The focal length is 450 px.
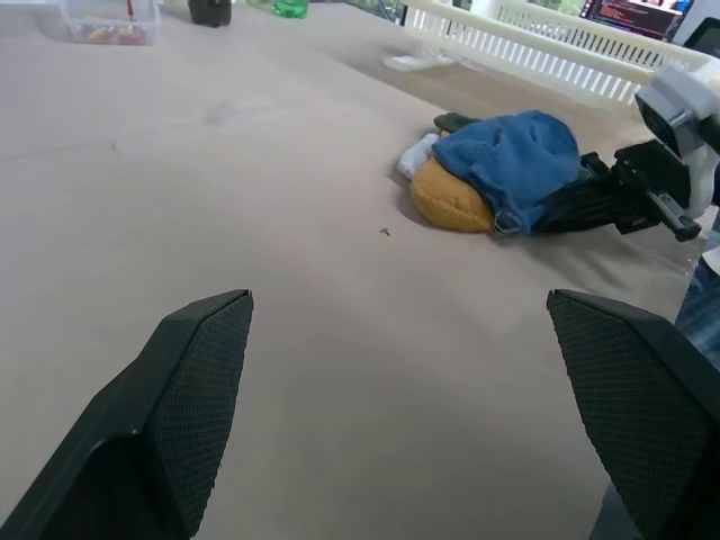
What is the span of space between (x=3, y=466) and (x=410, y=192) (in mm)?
281

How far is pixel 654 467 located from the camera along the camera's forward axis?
2.63 inches

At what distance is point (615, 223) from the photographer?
31.7cm

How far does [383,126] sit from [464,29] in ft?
0.518

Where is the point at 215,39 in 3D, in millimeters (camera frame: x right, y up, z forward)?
(-180, 289, 545)

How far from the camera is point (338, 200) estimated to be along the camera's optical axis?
1.032 ft

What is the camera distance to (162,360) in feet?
0.222

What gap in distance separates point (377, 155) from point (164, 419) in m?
0.344

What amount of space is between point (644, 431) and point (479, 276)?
0.701ft

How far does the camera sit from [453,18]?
1.566 feet

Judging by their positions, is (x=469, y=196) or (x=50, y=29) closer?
(x=469, y=196)

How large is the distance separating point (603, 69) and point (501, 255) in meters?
0.244

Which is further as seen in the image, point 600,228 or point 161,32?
point 161,32

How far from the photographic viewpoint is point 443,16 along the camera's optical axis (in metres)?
0.484

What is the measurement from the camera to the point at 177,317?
0.265 ft

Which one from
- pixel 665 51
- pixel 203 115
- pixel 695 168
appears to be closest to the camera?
pixel 695 168

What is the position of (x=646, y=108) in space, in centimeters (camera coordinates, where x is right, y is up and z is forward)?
(16.9, 9.7, 25.9)

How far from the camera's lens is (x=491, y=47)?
18.55 inches

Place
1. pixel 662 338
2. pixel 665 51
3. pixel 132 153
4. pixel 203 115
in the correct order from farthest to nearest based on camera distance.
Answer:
pixel 665 51
pixel 203 115
pixel 132 153
pixel 662 338

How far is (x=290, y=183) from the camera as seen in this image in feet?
1.049

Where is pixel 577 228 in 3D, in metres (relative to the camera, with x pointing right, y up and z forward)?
(0.163, 0.033, 0.333)

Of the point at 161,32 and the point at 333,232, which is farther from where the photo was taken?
the point at 161,32

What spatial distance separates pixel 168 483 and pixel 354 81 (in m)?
0.526
